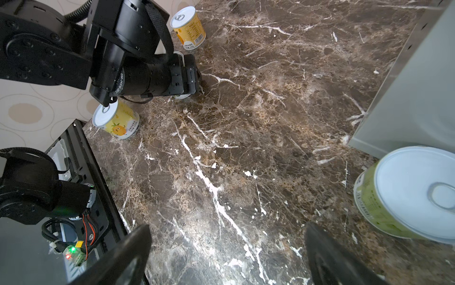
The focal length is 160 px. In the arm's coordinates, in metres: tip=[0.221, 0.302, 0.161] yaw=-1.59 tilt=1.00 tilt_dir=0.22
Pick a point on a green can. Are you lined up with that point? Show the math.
Green can: pixel (403, 197)
Where the gripper would land if lowered vertically: (263, 230)
Offset right in the image: about 0.135 m
Offset up in the image: about 0.024 m
Image right, in the arm's axes = (cos(yaw), sin(yaw)) = (cos(-1.59), sin(-1.59)) = (-0.019, -1.000)
Image up, in the arm's axes = (-sin(yaw), cos(yaw)) = (1.000, -0.019)
Move = offset right * image right + offset up * image up = 0.135 * (-0.019, -1.000) + 0.024 * (1.000, -0.019) = (0.021, -0.135) m
Target = tip + move = (0.221, 0.302) + (0.021, -0.135) = (0.242, 0.167) m
Distance to move = sqrt(0.021^2 + (-0.135)^2) = 0.137 m
Lined up (within 0.02 m)? 0.137 >= 0.02, so no
